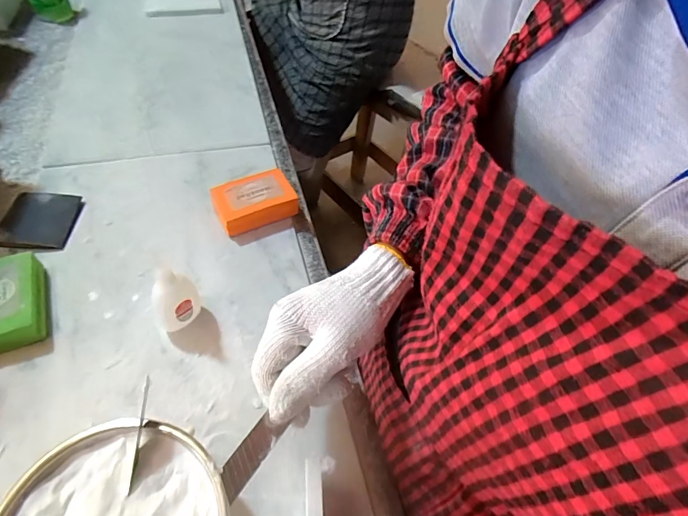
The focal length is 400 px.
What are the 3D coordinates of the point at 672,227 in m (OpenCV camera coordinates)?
(0.112, -0.010, 0.143)

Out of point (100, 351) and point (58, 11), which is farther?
point (58, 11)

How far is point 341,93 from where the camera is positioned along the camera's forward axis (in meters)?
1.022

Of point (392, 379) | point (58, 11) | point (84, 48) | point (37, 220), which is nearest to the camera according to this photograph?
point (392, 379)

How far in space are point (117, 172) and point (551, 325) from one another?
55.2cm

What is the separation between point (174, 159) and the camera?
0.553 meters

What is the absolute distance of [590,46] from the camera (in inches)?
6.49

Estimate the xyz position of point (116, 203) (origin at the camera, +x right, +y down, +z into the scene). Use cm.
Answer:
(-28.8, -6.8, 49.6)

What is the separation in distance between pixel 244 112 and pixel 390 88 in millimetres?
521

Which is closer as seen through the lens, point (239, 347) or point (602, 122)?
point (602, 122)

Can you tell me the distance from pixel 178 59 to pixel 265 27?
0.493 meters

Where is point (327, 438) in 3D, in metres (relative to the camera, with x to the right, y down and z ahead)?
(-0.015, 0.153, 0.338)

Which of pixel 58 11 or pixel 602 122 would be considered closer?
pixel 602 122

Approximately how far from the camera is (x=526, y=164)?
187 millimetres

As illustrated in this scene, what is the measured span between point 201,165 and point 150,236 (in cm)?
14.3

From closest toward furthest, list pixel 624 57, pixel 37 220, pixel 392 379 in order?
pixel 624 57 → pixel 392 379 → pixel 37 220

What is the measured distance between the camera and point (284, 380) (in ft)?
0.856

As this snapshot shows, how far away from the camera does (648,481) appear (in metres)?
0.135

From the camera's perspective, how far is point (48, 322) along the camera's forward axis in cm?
38.3

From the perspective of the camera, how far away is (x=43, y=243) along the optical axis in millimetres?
436

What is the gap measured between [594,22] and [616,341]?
0.125 metres

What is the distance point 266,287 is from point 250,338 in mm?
62

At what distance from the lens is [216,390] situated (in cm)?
36.1
